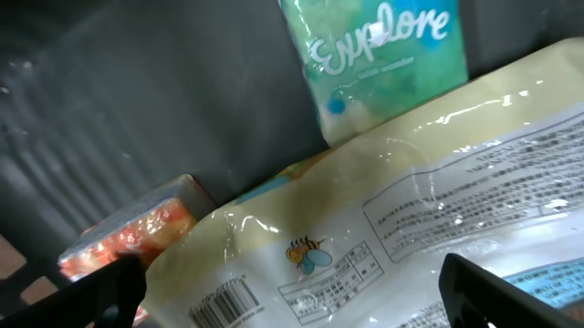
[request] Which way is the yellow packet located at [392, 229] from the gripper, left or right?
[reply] Right.
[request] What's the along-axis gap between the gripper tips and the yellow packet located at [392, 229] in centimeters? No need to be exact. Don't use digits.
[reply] Three centimetres.
